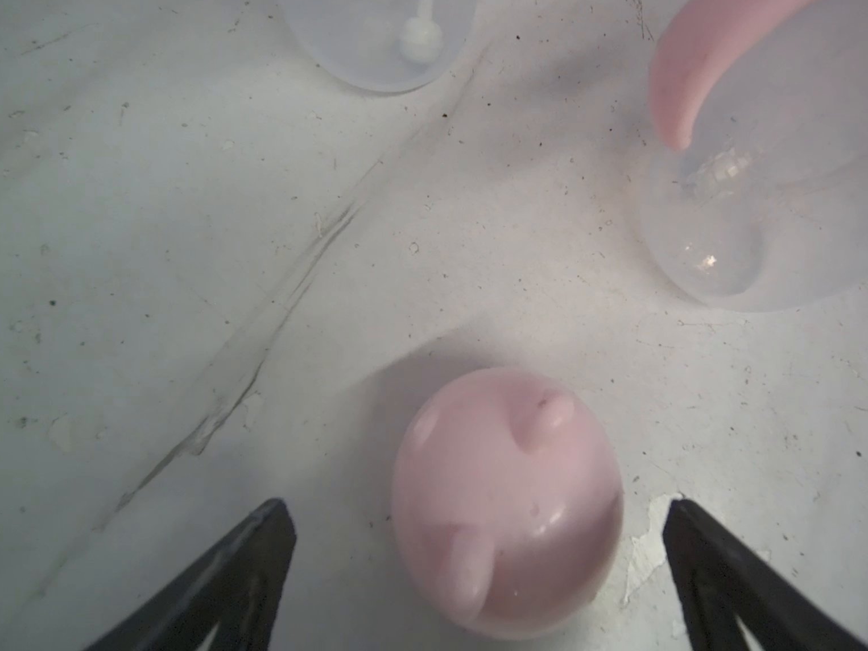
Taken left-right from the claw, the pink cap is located 4 mm right.
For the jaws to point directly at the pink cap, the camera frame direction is up.
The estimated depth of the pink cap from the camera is 85 mm.
